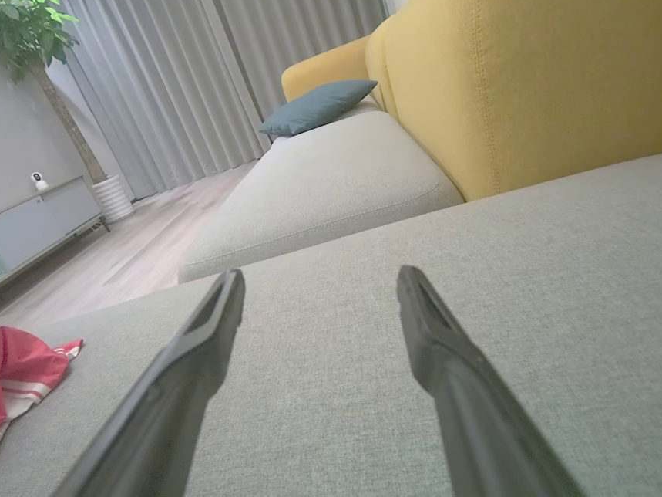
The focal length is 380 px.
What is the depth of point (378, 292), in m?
0.32
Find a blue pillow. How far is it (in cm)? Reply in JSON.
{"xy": [310, 112], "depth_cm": 167.5}
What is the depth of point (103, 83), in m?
3.66
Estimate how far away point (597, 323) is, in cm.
22.2
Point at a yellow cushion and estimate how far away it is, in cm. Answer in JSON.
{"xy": [542, 40], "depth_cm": 46.3}
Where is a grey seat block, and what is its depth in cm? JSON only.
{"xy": [618, 274], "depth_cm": 25.1}
